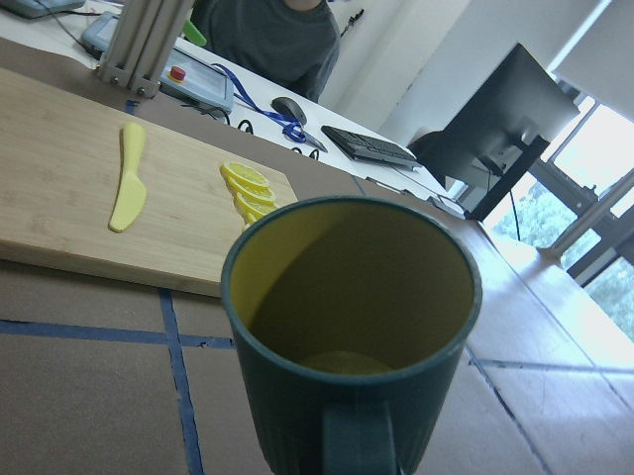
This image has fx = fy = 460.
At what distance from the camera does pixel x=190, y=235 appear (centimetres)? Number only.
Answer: 40.0
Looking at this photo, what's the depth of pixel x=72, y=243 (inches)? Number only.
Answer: 12.4
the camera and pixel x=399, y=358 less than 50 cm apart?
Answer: Yes
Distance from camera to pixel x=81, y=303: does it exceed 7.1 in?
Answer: Yes
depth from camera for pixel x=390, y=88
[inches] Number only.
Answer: 94.8
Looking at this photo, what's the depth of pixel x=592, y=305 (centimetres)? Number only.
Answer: 117.7
